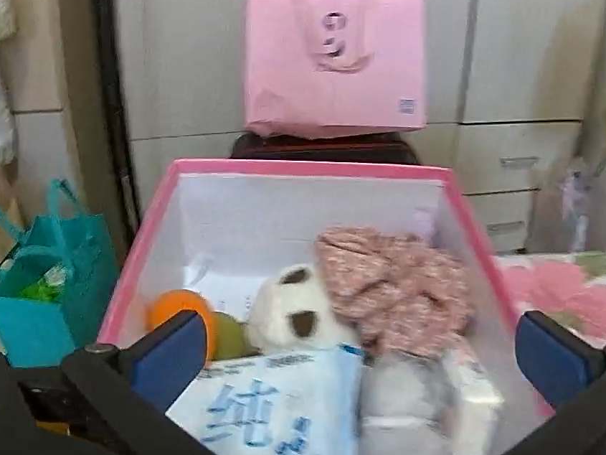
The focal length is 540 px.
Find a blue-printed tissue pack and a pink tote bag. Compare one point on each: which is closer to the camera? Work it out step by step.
Blue-printed tissue pack: at (287, 405), depth: about 26.1 cm
Pink tote bag: at (335, 59), depth: about 90.7 cm
Comparison: 26.1 < 90.7
Answer: blue-printed tissue pack
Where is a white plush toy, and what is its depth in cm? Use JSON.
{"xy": [291, 314], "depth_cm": 31.3}
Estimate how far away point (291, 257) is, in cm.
42.0
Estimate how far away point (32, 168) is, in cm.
109.7
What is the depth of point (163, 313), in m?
0.294
